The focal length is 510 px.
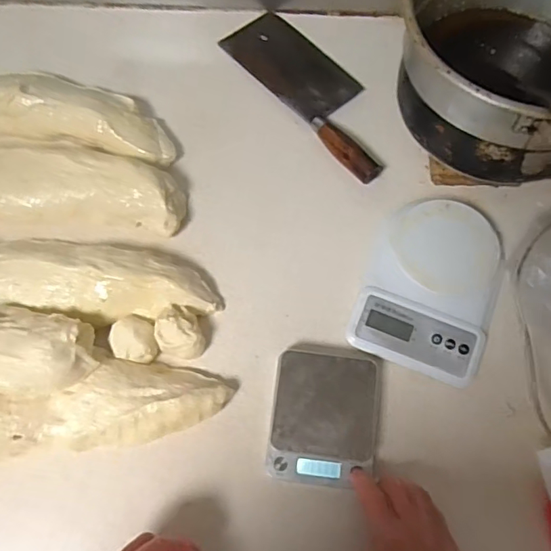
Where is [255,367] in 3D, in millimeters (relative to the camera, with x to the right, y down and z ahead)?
(-21, 101, 556)

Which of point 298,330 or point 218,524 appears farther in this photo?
point 298,330

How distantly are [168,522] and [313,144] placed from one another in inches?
18.17

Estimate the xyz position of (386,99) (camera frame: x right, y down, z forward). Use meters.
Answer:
(0.146, -0.231, 0.659)

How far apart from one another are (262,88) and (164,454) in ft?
1.533

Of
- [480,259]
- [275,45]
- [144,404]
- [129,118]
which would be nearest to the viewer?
[144,404]

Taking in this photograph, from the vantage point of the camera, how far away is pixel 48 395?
0.513m

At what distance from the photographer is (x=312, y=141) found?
25.55 inches

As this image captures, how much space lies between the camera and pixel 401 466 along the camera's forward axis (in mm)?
520

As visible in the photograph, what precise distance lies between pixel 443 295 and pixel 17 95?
554 mm

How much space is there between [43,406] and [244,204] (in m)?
0.313

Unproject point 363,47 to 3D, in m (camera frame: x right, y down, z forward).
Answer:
(0.122, -0.315, 0.692)

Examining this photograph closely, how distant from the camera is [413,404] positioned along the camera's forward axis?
0.539m

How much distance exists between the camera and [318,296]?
58.8 centimetres

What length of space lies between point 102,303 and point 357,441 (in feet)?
0.987

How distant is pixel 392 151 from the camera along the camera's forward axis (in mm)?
638

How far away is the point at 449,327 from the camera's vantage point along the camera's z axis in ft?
1.789

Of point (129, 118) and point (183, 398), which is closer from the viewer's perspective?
point (183, 398)

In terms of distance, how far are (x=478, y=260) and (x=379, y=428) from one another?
21.4 centimetres

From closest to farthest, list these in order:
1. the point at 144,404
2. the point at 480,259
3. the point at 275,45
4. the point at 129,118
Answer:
the point at 144,404, the point at 480,259, the point at 129,118, the point at 275,45

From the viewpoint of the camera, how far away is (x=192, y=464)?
20.66 inches

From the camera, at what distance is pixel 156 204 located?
22.85 inches

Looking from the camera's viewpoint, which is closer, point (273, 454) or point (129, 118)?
point (273, 454)
